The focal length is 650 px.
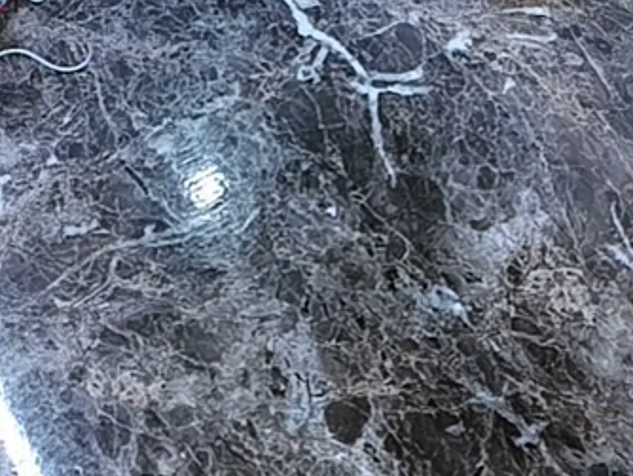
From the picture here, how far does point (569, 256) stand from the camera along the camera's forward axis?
0.769 feet

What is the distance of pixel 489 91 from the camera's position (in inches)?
10.45

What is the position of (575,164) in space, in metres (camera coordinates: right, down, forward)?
(0.106, -0.029, 0.249)

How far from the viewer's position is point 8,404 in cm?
22.7

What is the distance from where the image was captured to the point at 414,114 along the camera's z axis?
0.264m

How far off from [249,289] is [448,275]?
7.3 centimetres

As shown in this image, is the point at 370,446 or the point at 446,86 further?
the point at 446,86

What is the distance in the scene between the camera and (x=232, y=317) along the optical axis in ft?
0.773

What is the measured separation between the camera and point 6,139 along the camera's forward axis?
274mm

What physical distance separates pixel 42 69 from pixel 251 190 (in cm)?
12.8

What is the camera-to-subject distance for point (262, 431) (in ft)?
0.717

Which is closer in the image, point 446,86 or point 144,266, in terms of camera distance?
point 144,266

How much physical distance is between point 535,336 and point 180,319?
12.9cm

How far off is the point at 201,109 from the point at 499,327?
0.151 meters

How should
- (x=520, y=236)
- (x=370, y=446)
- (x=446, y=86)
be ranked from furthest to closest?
(x=446, y=86) > (x=520, y=236) > (x=370, y=446)

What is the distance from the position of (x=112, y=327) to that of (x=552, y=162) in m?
0.185

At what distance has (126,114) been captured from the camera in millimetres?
274

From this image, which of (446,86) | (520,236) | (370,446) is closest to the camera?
(370,446)

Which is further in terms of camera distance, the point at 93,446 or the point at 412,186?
the point at 412,186

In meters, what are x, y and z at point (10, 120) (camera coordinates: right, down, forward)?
(-0.144, -0.052, 0.278)

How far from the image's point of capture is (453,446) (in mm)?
212

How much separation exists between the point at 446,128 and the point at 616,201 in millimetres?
77

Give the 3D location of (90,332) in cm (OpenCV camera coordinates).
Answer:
(-8.6, 3.7, 23.7)
